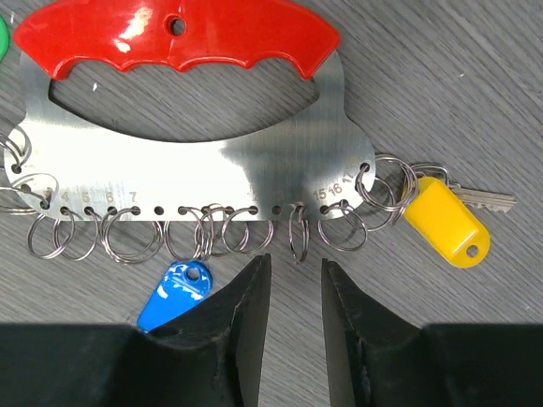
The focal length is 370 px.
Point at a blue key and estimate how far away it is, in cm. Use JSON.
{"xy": [178, 290], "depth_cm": 17.0}
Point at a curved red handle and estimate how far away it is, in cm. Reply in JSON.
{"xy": [178, 37], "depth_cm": 13.3}
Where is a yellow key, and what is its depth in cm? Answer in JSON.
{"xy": [447, 223], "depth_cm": 15.9}
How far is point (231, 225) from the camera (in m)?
0.17
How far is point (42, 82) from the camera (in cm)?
14.1
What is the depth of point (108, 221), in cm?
15.5
